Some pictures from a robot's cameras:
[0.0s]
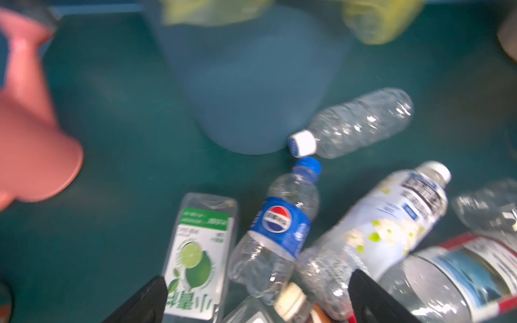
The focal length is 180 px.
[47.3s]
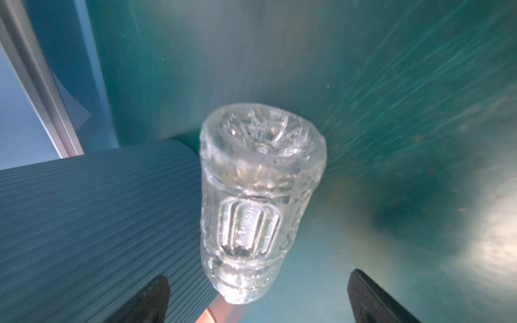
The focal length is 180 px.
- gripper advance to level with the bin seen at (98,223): 4 cm
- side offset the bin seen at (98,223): 11 cm to the left
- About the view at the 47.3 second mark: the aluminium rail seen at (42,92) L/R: left
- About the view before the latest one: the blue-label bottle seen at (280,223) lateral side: right
